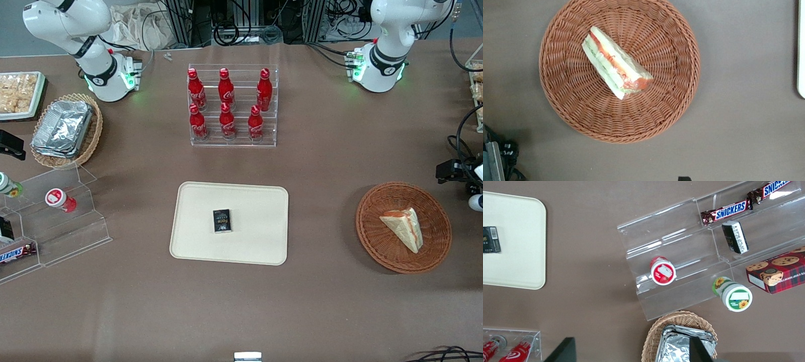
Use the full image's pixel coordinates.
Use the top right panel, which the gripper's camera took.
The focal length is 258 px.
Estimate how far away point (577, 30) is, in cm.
49.2
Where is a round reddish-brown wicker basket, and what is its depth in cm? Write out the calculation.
Pixel: (559, 82)
Endpoints: (562, 7), (676, 120)
Apparent size = sqrt((676 - 562)^2 + (120 - 7)^2) = 161 px
Actual size: about 29.2 cm
Distance = focal length * actual size / apparent size = 258 * 29.2 / 161 = 46.8 cm
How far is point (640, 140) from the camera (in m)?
0.504
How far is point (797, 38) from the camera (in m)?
0.515
